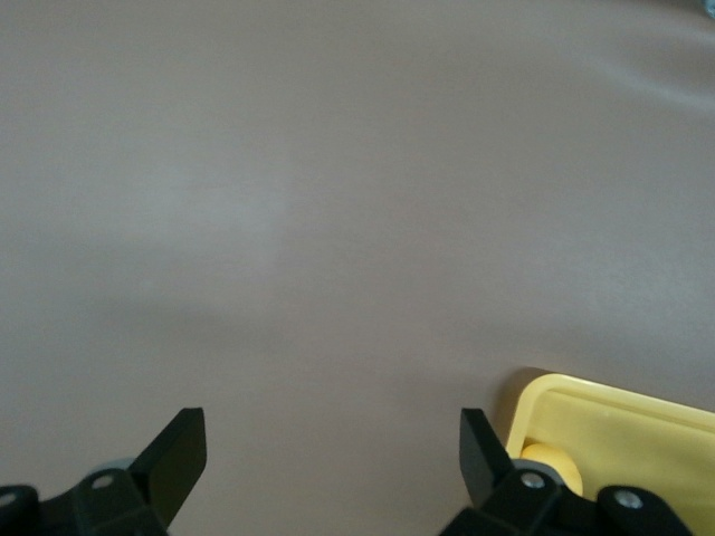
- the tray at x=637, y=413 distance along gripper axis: 260 millimetres
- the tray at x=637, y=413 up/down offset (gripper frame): down: 103 millimetres
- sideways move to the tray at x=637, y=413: right: 288 millimetres
